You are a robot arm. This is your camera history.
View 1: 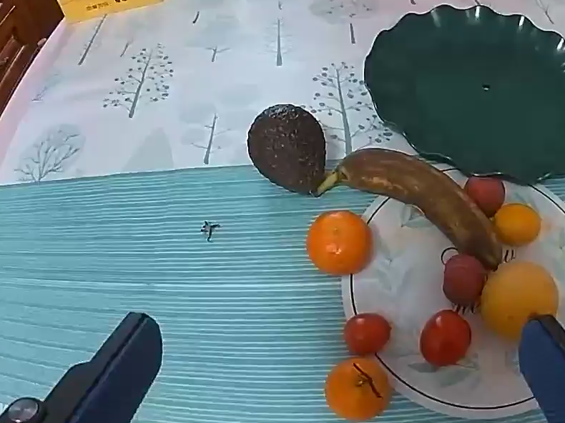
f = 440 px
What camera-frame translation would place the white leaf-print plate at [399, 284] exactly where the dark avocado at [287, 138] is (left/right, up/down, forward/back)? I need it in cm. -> Left: 8.1 cm, then up: 10.6 cm, then forward: 1.3 cm.
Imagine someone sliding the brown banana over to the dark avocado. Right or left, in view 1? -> Left.
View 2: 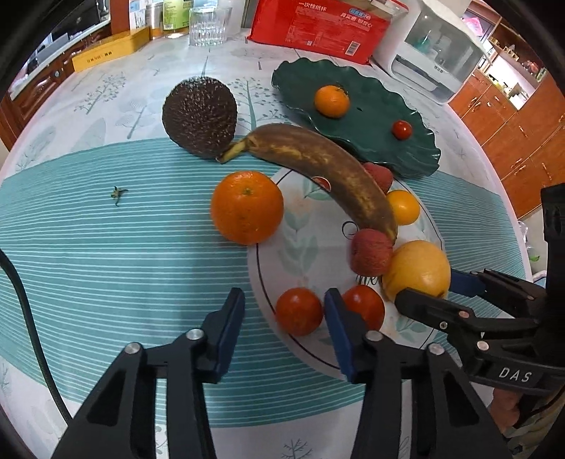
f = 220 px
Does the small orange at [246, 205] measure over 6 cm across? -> Nope.
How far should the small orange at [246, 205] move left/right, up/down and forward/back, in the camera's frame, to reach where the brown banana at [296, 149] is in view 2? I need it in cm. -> Right: 3.1 cm, then up: 4.9 cm, then forward: 3.6 cm.
